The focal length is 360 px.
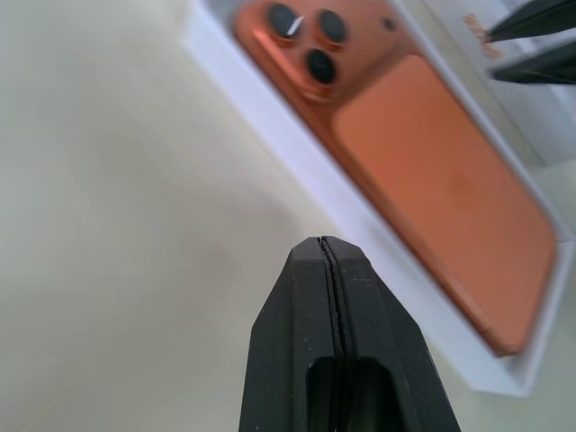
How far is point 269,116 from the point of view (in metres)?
0.121

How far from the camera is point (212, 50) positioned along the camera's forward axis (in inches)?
4.69

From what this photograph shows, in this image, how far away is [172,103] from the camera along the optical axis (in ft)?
0.389

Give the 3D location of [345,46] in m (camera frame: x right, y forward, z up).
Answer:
(0.021, 0.128, 0.062)

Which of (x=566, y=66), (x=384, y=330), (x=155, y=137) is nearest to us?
(x=384, y=330)

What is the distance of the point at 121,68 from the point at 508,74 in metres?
0.164

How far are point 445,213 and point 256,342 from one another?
0.094m

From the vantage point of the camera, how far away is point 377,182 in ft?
0.385

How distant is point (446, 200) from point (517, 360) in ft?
0.216

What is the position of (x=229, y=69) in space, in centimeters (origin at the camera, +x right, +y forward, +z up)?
(-2.0, 11.9, 5.0)

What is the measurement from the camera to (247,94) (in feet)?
0.399

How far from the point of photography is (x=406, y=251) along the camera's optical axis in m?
0.118

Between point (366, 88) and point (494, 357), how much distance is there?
0.106m

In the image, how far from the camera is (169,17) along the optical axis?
12.7 cm

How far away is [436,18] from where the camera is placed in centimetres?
20.6

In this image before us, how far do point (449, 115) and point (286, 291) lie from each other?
0.378 ft

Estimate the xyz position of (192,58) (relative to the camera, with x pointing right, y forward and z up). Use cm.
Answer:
(-3.4, 12.6, 5.7)

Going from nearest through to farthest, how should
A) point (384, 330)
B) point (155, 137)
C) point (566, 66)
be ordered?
point (384, 330) < point (155, 137) < point (566, 66)

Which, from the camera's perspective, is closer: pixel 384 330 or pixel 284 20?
pixel 384 330

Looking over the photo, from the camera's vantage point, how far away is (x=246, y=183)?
123mm

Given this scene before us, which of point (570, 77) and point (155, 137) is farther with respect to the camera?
point (570, 77)

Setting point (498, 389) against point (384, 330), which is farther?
point (498, 389)

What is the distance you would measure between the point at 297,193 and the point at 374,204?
2.9cm
